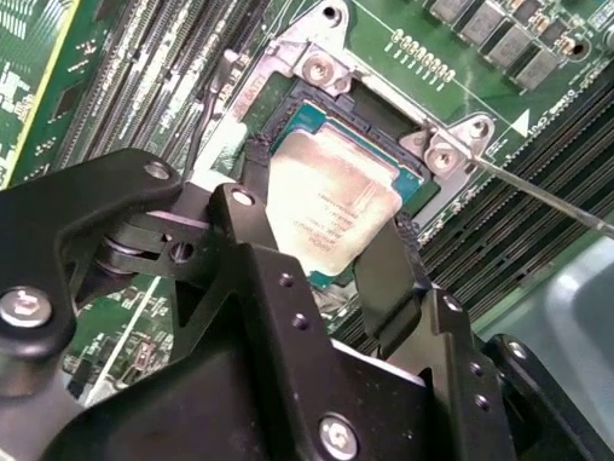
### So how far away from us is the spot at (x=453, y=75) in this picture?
14.0 cm.

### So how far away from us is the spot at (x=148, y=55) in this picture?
13.5 cm.

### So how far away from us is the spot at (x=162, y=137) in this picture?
14.9 cm.

